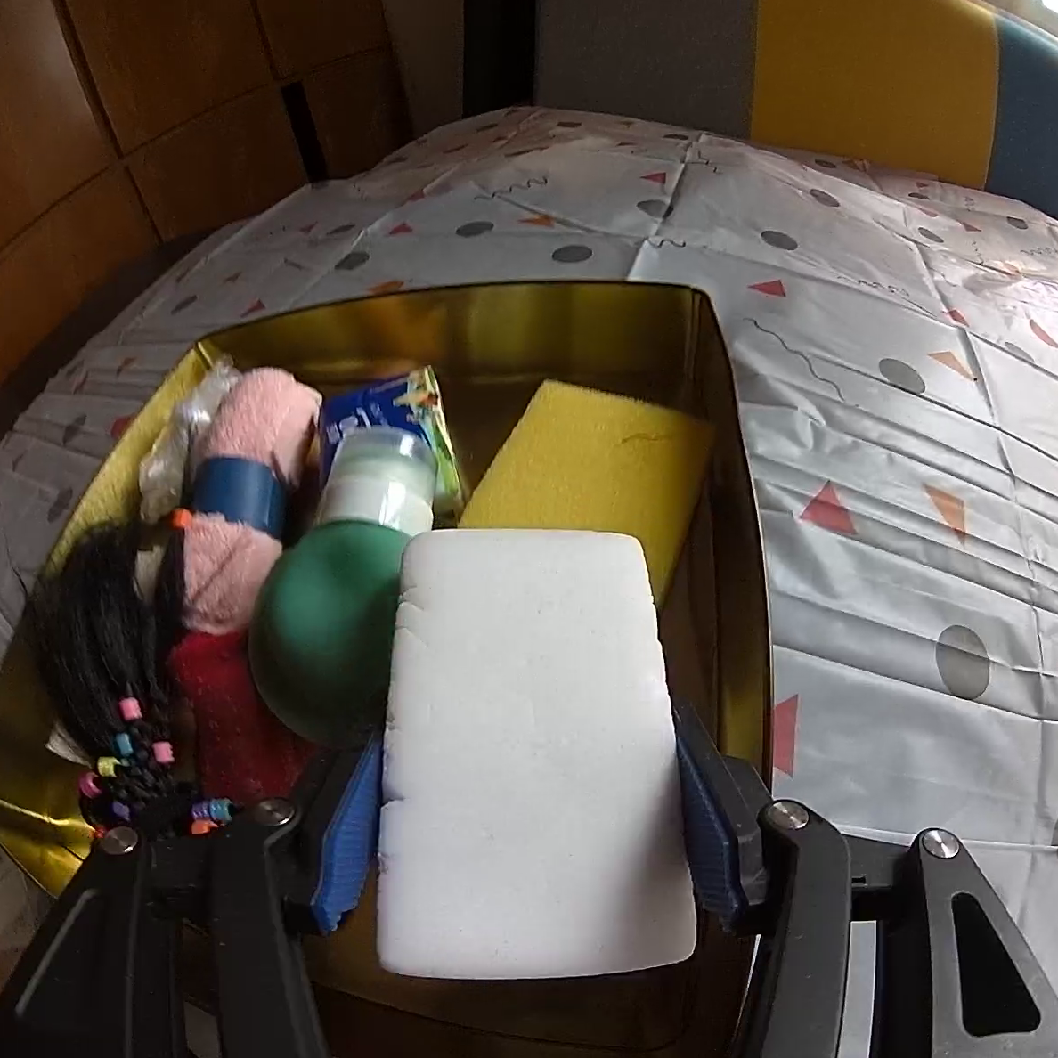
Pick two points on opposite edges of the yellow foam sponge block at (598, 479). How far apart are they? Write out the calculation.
True size ≈ 6.8 cm
Edge pixels: (504, 443), (691, 515)
Size in the image = sqrt((691 - 504)^2 + (515 - 443)^2) = 200 px
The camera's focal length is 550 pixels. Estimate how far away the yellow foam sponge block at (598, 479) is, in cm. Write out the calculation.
Depth = focal length * true size / size in the image = 550 * 6.8 / 200 = 18.7 cm
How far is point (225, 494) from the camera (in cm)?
18.9
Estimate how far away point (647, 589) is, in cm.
11.8
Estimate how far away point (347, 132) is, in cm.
89.1
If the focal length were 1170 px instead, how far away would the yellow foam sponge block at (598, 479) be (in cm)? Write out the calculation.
Depth = focal length * true size / size in the image = 1170 * 6.8 / 200 = 39.8 cm
